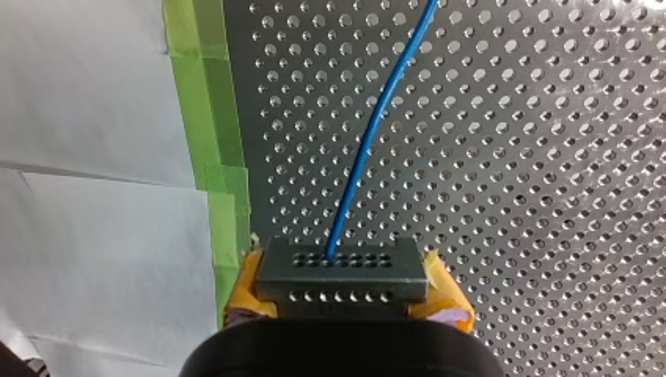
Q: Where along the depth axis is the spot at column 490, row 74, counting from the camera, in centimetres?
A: 35.0
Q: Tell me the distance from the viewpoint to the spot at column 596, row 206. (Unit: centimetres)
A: 38.0
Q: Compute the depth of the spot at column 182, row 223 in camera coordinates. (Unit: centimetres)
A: 45.9
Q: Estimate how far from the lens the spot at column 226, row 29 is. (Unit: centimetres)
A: 37.0
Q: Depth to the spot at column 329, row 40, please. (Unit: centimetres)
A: 36.0
